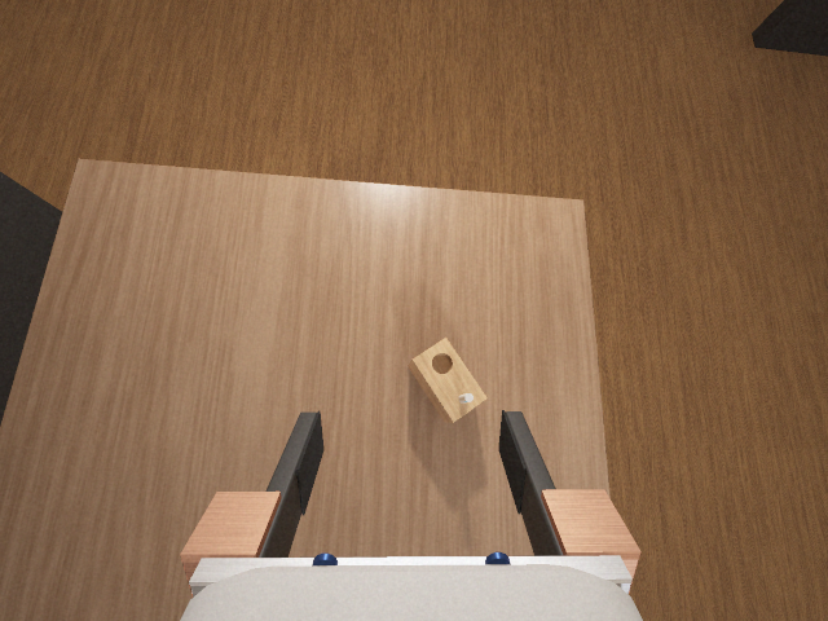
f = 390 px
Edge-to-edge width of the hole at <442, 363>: 18 mm
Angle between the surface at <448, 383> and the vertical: 90 deg
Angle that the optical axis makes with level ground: 74 deg
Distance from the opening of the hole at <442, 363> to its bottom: 12 mm
